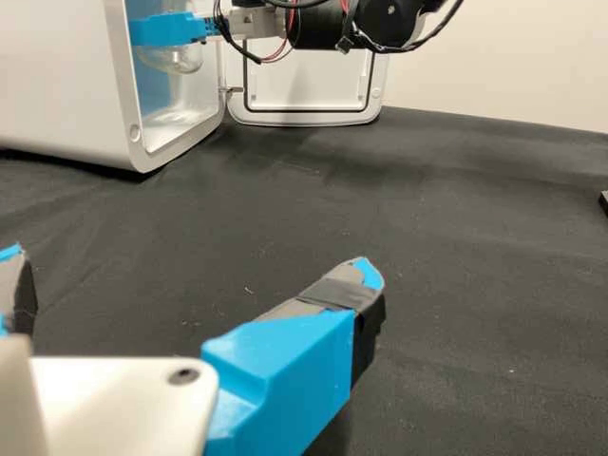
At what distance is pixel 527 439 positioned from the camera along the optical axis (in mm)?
228

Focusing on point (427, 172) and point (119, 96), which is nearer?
point (119, 96)

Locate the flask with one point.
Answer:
[172, 57]

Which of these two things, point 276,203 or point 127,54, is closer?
point 127,54

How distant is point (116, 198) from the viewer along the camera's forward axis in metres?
0.427

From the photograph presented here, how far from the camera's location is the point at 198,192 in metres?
0.456

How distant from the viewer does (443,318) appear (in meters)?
0.310

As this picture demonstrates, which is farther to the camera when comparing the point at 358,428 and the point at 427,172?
the point at 427,172

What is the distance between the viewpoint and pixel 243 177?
504 millimetres

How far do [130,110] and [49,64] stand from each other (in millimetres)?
82

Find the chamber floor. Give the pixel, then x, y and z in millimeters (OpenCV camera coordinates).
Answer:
(176, 118), at (-173, -152, 583)

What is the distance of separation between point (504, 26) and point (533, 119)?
6.90 inches

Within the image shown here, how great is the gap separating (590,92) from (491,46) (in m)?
0.191

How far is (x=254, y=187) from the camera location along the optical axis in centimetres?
48.1

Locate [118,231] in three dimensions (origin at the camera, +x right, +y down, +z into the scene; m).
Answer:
(-0.161, 0.001, 0.373)

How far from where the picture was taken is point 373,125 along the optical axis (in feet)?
2.388

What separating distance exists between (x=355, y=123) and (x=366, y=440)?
0.579 meters

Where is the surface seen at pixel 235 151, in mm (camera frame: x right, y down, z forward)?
(-92, -106, 574)

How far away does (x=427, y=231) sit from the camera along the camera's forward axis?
421 mm
